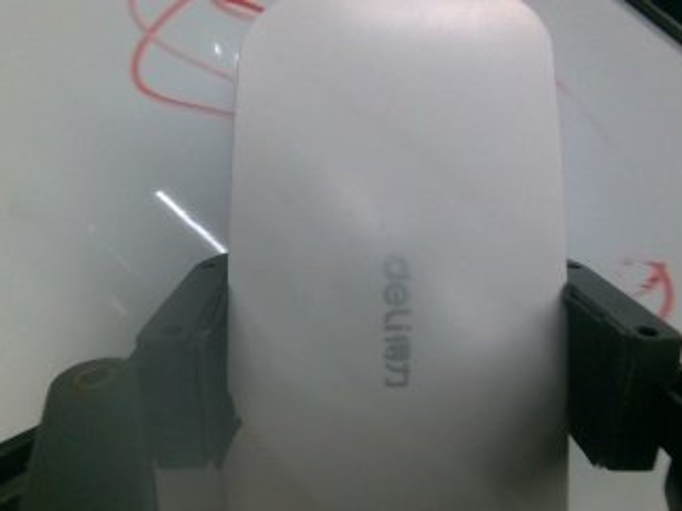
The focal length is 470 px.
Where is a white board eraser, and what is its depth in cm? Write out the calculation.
Position in the image: (397, 241)
Edges: (229, 255), (563, 255)
Size in pixels = 563 − 229 = 334 px
Physical size ≈ 6.0 cm
Distance from the camera = focal length × physical size ÷ size in pixels = 470 × 6.0 ÷ 334 = 8.4 cm
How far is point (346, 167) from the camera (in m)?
0.083
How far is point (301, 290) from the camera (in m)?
0.082
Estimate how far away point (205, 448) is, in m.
0.073
